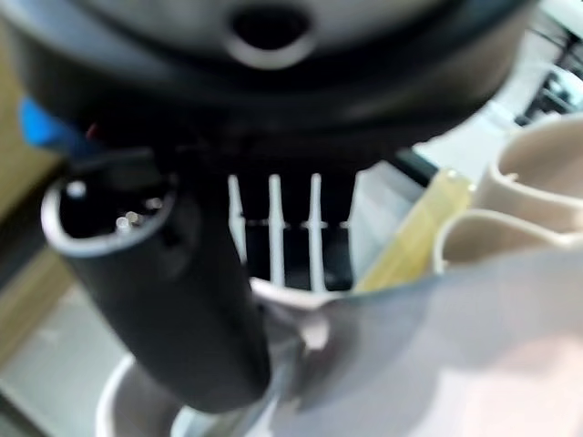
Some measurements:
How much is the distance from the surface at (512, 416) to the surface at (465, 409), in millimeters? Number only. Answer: 12
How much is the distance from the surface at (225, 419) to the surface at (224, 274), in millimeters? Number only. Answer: 81
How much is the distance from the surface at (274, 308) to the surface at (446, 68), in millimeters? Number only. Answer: 88
